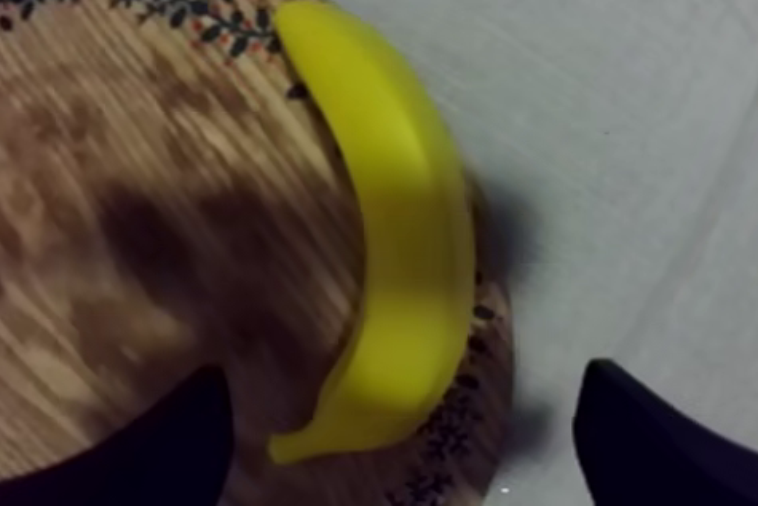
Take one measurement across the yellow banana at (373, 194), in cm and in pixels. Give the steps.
Real size ≈ 14.2 cm
Edges: (370, 449), (376, 32)
Apparent size = sqrt((376 - 370)^2 + (449 - 32)^2) = 417 px
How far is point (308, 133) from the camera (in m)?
0.216
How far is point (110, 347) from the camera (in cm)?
22.2
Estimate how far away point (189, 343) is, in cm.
22.3
